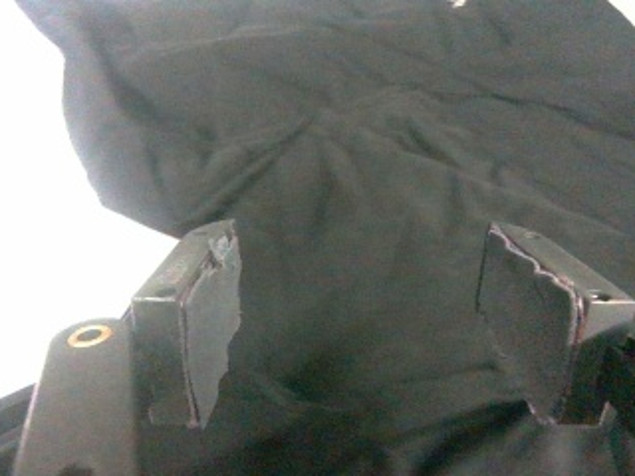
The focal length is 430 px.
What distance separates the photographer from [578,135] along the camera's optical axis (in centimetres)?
23.9

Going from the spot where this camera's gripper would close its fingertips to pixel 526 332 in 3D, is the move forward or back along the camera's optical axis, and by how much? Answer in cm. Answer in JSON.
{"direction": "back", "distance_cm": 3.3}

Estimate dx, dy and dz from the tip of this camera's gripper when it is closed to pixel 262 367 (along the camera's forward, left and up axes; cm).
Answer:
(3.3, 2.9, -3.6)

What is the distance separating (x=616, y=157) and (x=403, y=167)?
0.426 feet

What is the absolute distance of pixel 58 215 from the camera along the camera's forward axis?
6.33 inches

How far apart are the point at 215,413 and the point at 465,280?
10.7 cm

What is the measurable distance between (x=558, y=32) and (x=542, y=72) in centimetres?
5.1

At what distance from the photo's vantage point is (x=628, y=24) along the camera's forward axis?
12.28 inches

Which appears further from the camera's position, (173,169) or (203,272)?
(173,169)

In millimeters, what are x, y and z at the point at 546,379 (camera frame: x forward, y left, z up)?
(74, -40, -25)

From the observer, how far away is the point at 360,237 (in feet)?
0.582

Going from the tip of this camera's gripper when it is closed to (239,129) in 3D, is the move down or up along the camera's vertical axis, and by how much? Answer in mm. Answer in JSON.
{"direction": "up", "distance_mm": 57}

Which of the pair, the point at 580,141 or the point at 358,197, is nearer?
the point at 358,197

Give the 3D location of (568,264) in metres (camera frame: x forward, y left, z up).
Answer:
(0.078, -0.046, -0.005)

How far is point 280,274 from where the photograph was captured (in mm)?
163

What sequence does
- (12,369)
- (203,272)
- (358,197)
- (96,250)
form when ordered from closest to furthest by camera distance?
(203,272)
(12,369)
(96,250)
(358,197)

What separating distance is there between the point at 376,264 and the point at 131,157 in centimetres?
10.9

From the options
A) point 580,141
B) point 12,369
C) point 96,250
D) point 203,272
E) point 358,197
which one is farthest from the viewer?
point 580,141

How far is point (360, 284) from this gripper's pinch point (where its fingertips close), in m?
0.054

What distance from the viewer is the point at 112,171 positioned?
17.3 cm

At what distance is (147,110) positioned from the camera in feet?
0.630

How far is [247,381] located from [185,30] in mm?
180

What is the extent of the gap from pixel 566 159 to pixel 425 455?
0.567ft

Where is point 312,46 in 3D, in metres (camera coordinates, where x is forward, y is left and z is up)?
(0.234, 0.003, 0.104)

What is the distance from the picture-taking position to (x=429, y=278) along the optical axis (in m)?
0.172

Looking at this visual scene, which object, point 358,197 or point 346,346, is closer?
point 346,346

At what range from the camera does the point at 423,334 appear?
6.31 inches
